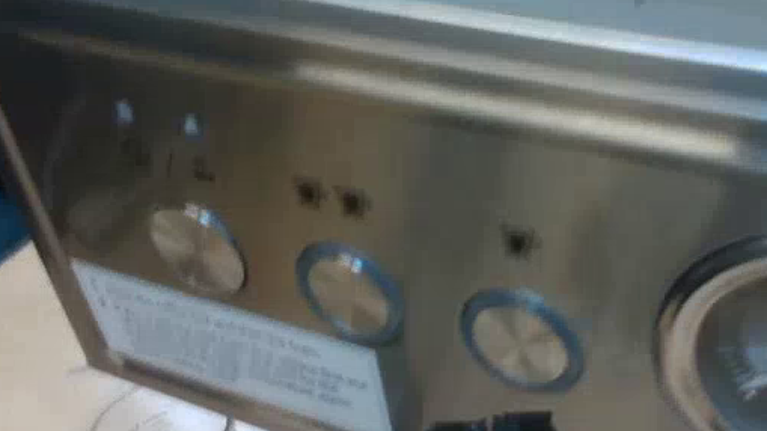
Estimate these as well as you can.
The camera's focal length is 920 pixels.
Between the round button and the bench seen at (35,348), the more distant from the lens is the bench.
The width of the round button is 2.0 cm.
